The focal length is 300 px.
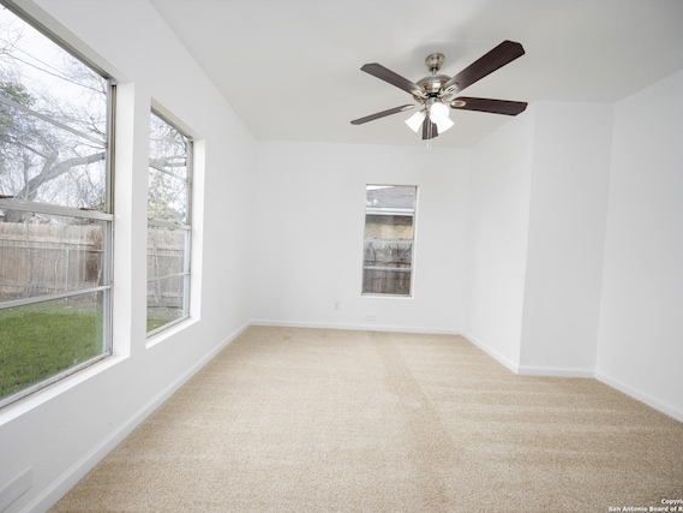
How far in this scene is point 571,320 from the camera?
318cm

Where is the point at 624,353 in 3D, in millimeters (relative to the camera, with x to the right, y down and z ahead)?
(2593, 895, 2892)

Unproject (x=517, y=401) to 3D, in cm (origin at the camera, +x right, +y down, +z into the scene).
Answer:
(147, 122, 259)

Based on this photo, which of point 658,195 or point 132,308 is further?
point 658,195

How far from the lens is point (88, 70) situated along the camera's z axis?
1.59m

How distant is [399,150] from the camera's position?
4.55 m

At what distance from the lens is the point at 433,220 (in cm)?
460

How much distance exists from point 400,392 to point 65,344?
7.82 ft

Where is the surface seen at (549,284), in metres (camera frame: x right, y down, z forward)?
(2.10, 0.28, 3.16)

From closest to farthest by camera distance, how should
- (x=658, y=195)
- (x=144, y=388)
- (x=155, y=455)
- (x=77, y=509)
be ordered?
(x=77, y=509) → (x=155, y=455) → (x=144, y=388) → (x=658, y=195)

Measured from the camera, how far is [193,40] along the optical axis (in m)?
2.20

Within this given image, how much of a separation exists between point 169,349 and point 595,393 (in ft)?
12.2

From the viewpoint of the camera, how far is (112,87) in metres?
1.76

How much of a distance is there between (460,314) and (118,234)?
4.38m

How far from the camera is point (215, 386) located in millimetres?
2527

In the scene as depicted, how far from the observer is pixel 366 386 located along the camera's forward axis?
2.73 m

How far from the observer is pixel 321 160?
4.53 meters

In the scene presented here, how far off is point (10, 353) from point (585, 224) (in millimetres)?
4365

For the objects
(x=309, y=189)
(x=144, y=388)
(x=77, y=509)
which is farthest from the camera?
(x=309, y=189)

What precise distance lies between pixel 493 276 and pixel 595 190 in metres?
1.31

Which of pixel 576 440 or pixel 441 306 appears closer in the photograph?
pixel 576 440

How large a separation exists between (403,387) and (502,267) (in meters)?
1.89

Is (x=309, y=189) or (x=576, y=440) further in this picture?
(x=309, y=189)
